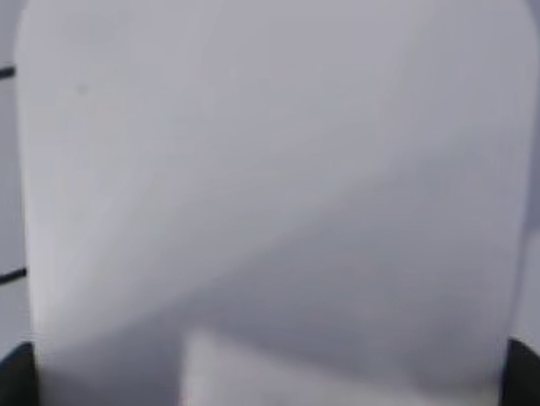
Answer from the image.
The distance between the camera and the eraser at column 270, row 150 comes out to 9.8 cm.
The distance from the camera to the surface at column 95, row 283 is 10.2 cm.
The z-distance from the camera to the surface at column 324, row 235 is 10.0 cm.
From the viewpoint of this photo, the surface at column 323, row 316 is 10.3 cm away.
The depth of the surface at column 298, row 22 is 9.5 cm.
